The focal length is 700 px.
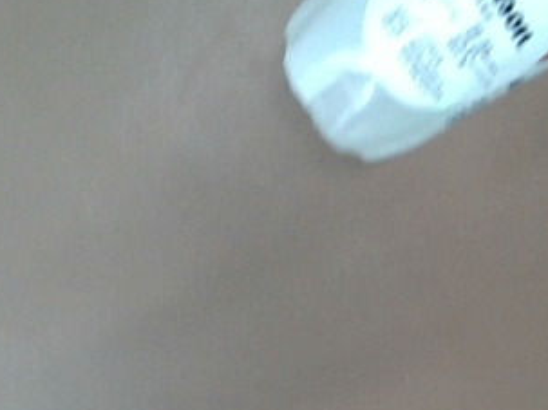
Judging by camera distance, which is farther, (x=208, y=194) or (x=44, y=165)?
(x=44, y=165)

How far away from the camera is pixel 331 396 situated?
1.376 ft

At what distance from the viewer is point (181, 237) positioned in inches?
16.20

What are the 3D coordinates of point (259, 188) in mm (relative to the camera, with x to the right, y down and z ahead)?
(-7, -8, 381)

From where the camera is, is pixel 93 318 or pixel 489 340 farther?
pixel 93 318

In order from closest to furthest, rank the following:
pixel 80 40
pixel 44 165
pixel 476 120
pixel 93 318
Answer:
1. pixel 476 120
2. pixel 80 40
3. pixel 44 165
4. pixel 93 318

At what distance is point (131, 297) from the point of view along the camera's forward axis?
0.44 m

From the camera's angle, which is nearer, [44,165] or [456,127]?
[456,127]

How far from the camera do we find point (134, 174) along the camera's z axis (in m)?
0.41

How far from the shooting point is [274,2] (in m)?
0.34

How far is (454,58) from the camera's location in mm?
251

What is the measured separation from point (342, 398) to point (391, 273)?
0.311 feet

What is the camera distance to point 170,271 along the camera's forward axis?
0.42 m

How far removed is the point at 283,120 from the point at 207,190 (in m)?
0.06

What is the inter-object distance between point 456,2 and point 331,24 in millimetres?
48

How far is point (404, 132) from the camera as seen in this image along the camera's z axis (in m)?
0.28

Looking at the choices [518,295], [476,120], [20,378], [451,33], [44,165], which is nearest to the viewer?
[451,33]

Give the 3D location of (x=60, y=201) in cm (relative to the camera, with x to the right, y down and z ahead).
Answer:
(-12.6, -0.1, 43.1)

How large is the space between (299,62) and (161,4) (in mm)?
112

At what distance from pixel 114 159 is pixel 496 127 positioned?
208 millimetres

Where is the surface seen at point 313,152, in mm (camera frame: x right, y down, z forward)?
(21, -26, 363)

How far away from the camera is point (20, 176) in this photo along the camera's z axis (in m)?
0.43

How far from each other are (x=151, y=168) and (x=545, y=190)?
0.21 meters
